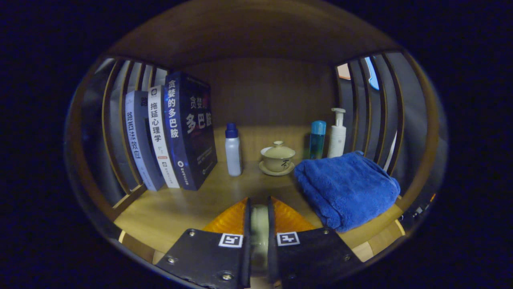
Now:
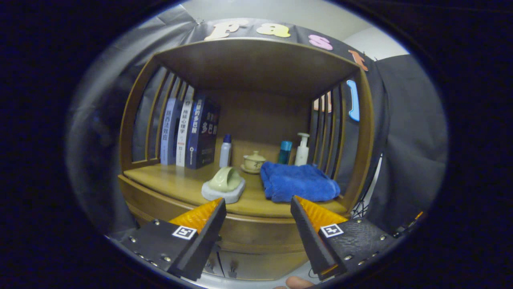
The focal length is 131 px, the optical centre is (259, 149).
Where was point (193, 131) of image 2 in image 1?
[173, 135]
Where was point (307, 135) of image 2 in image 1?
[342, 111]
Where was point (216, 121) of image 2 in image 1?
[207, 106]
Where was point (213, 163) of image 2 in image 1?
[218, 166]
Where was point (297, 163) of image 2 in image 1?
[335, 151]
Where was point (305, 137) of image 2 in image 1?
[341, 113]
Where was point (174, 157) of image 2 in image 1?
[161, 177]
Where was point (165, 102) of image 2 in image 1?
[124, 102]
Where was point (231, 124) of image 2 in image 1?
[229, 106]
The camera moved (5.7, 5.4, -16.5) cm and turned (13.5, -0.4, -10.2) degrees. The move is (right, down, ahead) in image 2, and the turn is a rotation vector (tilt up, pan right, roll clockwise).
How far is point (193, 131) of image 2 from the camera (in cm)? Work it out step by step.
Same point in image 1: (173, 135)
Lens distortion: too large to triangulate
Depth by eye ~ 36.8 cm
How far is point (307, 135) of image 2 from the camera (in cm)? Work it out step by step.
Same point in image 1: (342, 111)
Lens distortion: too large to triangulate
Depth by eye ~ 44.5 cm
